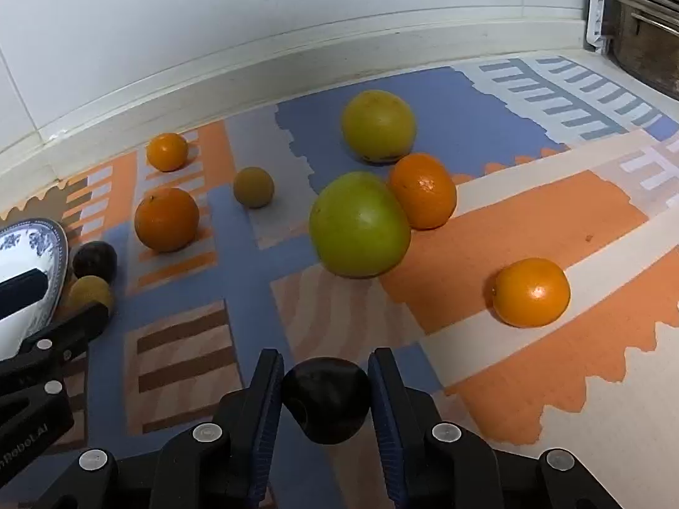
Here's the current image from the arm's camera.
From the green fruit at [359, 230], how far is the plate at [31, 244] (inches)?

Roughly 10.4 inches

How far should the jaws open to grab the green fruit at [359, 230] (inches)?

Roughly 1.7 inches

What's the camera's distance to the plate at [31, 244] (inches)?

Roughly 9.7 inches

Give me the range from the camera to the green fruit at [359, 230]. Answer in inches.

Roughly 6.5 inches

